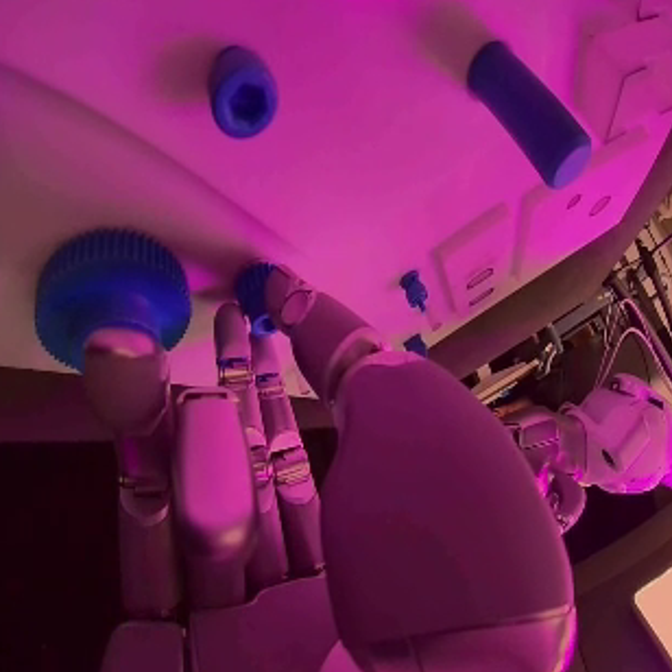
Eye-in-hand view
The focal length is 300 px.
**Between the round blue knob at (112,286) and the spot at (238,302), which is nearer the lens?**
The round blue knob at (112,286).

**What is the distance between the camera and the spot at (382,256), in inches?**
Approx. 6.0 in.

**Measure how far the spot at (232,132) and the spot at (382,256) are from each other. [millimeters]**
Approx. 111 mm.

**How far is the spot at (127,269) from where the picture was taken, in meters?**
Approx. 0.080 m.

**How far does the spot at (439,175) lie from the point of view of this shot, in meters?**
Approx. 0.118 m.

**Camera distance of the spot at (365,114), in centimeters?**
Approx. 8.3 cm.

